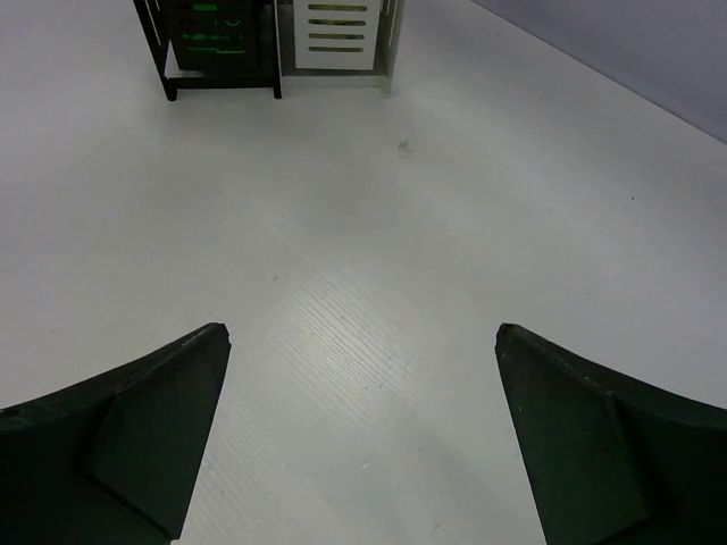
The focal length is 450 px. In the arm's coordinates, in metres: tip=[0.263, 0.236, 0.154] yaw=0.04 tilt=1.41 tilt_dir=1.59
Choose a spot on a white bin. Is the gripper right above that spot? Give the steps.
White bin: at (336, 31)
Going straight down, the gripper lands at: (341, 432)
Gap right in the image: about -0.013 m
Gap up in the image: about 0.324 m
Image right, in the arm's axes = (cos(yaw), sin(yaw)) = (cos(0.04), sin(0.04)) = (0.999, 0.040)
Image up, in the arm's axes = (-sin(yaw), cos(yaw)) = (-0.040, 0.999)
Move = gap right * image right + gap up * image up = -0.013 * (0.999, 0.040) + 0.324 * (-0.040, 0.999) = (-0.026, 0.323) m
New position = tip + move = (0.263, 0.236) + (-0.026, 0.323) = (0.237, 0.559) m
Length of the move = sqrt((-0.026)^2 + 0.323^2) = 0.324 m
Lined up (within 0.02 m)? 0.324 >= 0.02, so no
